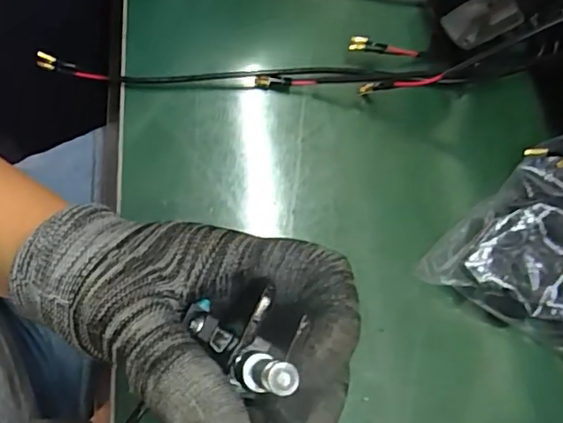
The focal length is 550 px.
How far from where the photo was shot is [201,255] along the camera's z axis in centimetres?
20.9

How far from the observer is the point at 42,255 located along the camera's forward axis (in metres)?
0.220

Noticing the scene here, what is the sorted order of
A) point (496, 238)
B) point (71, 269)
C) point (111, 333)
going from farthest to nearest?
point (496, 238)
point (71, 269)
point (111, 333)

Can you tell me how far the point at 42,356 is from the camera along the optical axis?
0.396 metres

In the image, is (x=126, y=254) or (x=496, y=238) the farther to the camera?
(x=496, y=238)

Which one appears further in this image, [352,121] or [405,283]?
[352,121]

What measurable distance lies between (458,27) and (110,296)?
10.54 inches

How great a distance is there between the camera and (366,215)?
321 millimetres

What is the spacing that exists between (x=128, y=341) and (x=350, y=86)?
222 mm

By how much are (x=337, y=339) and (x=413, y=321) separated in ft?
0.388

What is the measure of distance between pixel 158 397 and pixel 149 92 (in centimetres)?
20.2

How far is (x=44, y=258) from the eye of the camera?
0.219 metres

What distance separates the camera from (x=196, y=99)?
32.9 cm

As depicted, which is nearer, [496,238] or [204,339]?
[204,339]

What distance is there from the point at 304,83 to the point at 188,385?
0.218 m

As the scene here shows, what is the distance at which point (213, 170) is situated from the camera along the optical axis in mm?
316

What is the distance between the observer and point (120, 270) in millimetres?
200

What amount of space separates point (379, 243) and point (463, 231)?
0.045 m

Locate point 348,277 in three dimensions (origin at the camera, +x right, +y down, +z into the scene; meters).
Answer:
(0.023, 0.023, 0.208)

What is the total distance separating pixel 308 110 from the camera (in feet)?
1.107

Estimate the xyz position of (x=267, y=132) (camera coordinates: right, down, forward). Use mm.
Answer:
(-9, -46, 324)

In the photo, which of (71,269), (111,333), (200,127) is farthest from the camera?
(200,127)

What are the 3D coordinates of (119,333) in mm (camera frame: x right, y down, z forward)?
(-56, 42, 185)
